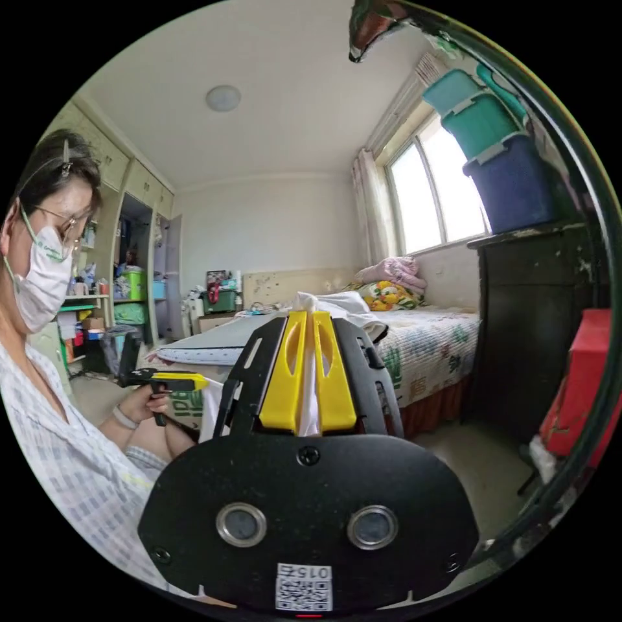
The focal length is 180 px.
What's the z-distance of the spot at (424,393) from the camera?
72 cm
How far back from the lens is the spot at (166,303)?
275 cm
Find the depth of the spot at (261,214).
300 cm
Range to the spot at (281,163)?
268 cm
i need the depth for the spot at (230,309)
278 cm
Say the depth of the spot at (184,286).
281 cm
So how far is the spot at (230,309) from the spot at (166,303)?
137 cm
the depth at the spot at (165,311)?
274 cm
